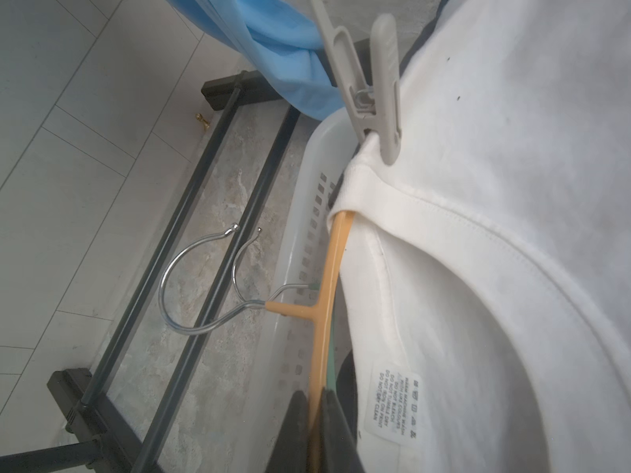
what depth is point x=627, y=315 at
Round it.
8 cm
what depth is point x=172, y=176 at
Round it.
53 cm
what depth is point x=34, y=367 at
Round it.
40 cm
what depth is point x=413, y=339 at
Round it.
12 cm
what depth is point x=594, y=198 at
Round it.
10 cm
what depth is point x=401, y=282 at
Round it.
12 cm
